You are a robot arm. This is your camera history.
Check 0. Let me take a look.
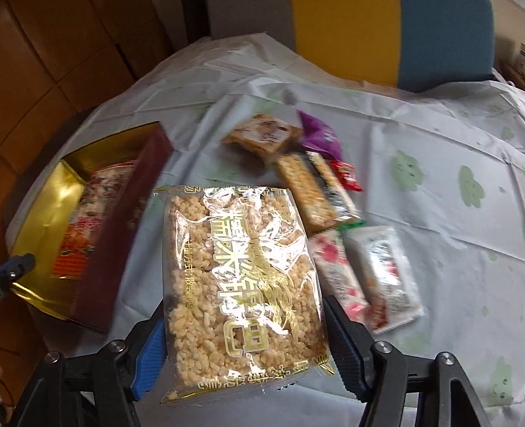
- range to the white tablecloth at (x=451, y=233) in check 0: 0.192 meters
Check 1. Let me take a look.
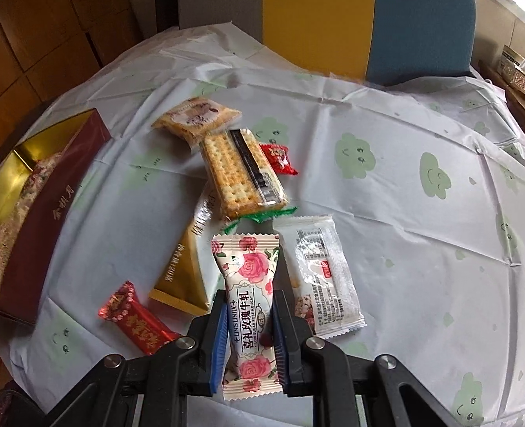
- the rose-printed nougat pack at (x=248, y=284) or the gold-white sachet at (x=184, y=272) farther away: the gold-white sachet
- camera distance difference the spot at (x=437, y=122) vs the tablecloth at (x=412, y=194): 0.063 meters
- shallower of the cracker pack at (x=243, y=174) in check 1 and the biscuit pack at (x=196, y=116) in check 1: the cracker pack
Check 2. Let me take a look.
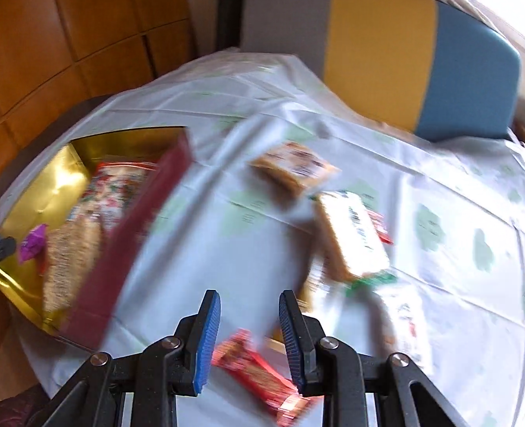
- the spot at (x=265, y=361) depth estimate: 0.145 meters
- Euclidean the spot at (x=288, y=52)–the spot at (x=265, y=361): 0.960 meters
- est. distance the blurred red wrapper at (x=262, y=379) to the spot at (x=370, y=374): 0.102 meters
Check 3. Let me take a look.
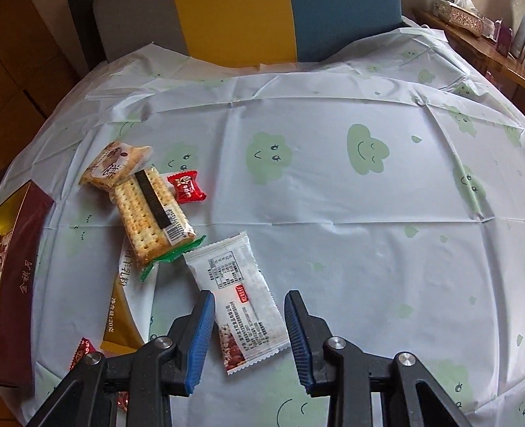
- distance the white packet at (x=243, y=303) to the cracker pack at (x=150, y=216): 0.099 meters
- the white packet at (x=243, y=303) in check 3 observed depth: 0.147 meters
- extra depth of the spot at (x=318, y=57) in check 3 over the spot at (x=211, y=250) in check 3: 0.495 meters
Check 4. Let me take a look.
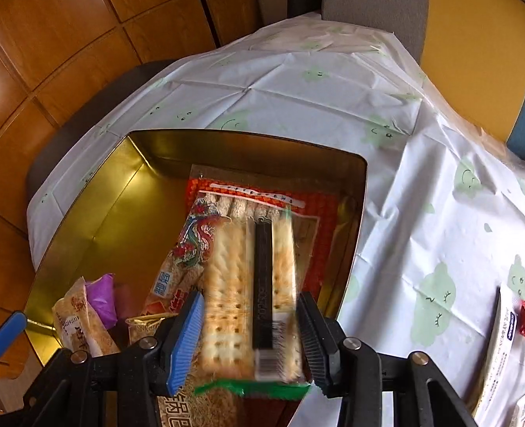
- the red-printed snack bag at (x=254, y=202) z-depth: 0.202 meters
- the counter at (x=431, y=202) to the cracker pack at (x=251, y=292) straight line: 0.186 meters
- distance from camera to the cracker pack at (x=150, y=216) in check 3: 0.176 meters
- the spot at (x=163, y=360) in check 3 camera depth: 0.064 meters
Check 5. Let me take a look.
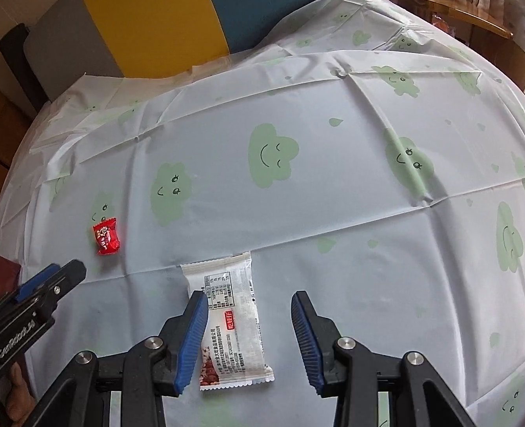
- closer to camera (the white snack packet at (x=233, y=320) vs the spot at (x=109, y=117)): the white snack packet at (x=233, y=320)
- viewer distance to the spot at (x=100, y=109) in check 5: 0.494 meters
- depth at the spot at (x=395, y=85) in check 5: 0.215 meters
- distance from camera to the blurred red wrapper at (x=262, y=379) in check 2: 0.135 meters
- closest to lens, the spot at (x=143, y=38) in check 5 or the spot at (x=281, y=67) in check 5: the spot at (x=281, y=67) in check 5
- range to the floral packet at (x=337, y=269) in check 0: 0.173 meters
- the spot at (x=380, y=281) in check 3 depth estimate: 0.153 meters
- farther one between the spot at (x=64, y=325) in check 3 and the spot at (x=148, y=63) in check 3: the spot at (x=148, y=63) in check 3
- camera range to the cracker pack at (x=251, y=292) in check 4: 0.104 meters
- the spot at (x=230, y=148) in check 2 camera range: 0.311 meters
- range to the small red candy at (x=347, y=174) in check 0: 0.234 meters
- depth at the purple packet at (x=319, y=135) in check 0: 0.241 meters
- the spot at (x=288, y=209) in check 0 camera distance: 0.122 meters
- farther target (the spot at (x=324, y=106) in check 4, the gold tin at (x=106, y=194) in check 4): the spot at (x=324, y=106) in check 4
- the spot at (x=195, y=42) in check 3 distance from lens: 0.655 meters
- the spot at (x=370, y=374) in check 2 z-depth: 0.059 meters
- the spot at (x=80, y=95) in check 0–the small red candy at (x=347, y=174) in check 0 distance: 1.164 meters
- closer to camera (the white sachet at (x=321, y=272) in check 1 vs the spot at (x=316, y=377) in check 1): the spot at (x=316, y=377) in check 1
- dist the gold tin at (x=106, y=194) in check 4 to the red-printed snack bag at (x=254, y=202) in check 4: 0.191 meters
